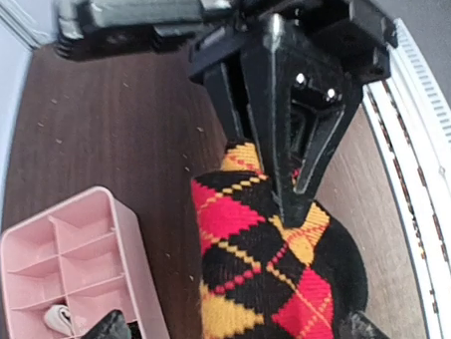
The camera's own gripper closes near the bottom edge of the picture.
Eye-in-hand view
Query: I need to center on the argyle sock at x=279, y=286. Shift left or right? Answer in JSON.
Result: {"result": "right"}
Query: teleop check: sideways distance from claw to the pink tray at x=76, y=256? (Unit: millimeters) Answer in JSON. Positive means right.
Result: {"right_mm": -232}
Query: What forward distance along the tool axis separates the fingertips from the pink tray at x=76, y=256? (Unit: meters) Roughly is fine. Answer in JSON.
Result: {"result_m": 0.28}
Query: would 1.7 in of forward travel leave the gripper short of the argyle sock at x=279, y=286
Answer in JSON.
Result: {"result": false}
